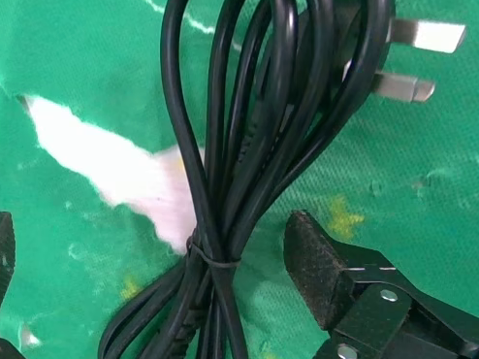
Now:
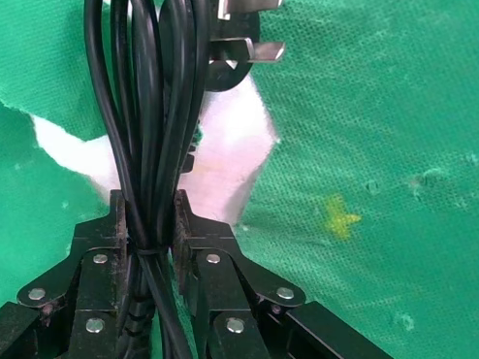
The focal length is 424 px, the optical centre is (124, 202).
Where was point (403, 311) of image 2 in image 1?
hidden
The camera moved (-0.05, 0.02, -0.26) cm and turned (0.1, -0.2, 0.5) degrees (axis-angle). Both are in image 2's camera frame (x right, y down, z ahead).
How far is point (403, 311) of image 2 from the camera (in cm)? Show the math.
Same point in image 1: hidden, so can't triangulate
Depth by eye ≈ 16.2 cm
